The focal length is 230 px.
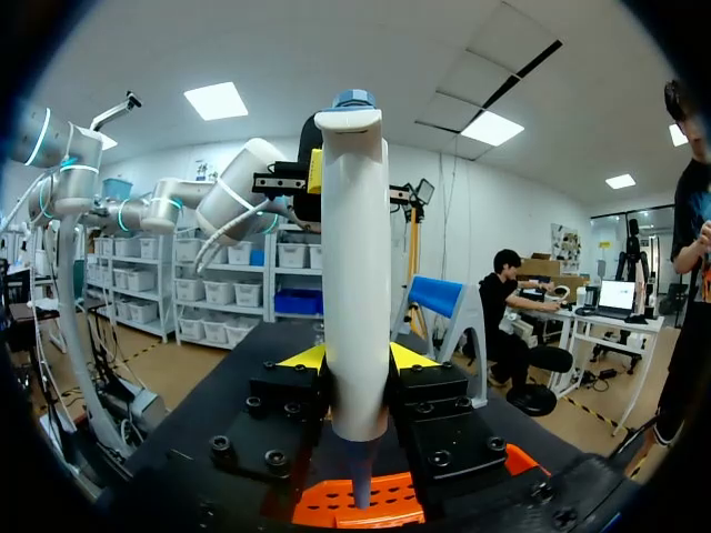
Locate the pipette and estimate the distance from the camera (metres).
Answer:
(356, 255), 0.076 metres

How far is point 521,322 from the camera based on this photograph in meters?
2.46

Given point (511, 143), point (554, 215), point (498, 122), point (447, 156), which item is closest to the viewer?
point (498, 122)

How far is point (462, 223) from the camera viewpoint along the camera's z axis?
115.97 inches

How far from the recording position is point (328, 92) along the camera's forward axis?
1823 millimetres

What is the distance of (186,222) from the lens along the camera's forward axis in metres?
2.00

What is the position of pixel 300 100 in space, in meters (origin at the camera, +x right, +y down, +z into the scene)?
(-0.605, -1.611, 1.931)

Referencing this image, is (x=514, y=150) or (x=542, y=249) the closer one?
(x=514, y=150)

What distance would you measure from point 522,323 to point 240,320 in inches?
134.15

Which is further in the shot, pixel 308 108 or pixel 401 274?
pixel 401 274

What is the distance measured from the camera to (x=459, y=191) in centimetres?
295.5

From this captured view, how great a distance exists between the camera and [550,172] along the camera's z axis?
274.3cm

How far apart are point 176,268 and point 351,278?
9.361ft

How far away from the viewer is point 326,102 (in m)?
1.99

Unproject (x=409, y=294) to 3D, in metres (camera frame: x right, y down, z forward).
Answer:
(0.137, 0.099, 0.641)

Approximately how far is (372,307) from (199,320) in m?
2.62

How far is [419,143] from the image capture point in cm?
277.8

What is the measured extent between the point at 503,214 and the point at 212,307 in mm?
4010
